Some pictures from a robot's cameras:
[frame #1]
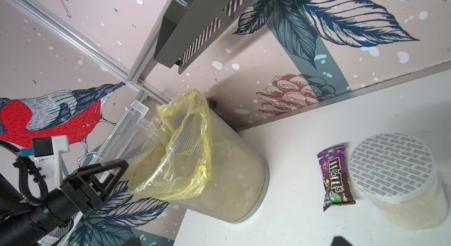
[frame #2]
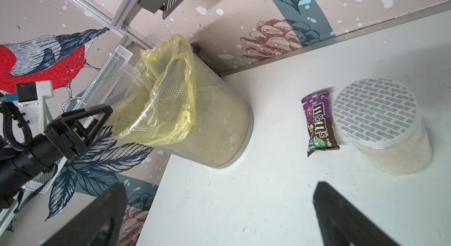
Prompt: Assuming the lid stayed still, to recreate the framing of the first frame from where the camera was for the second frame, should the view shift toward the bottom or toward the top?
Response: toward the top

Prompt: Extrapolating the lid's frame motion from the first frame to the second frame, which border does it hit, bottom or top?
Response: top

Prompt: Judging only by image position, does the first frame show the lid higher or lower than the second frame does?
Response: lower

